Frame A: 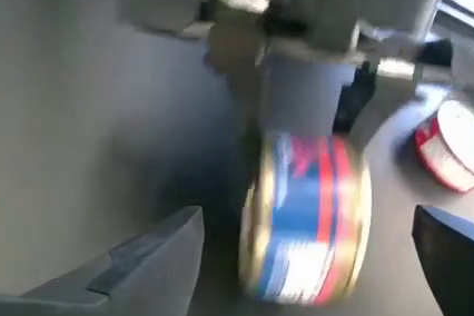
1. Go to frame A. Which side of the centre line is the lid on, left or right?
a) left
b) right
b
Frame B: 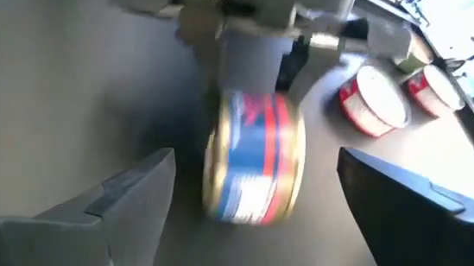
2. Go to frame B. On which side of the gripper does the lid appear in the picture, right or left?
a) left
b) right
b
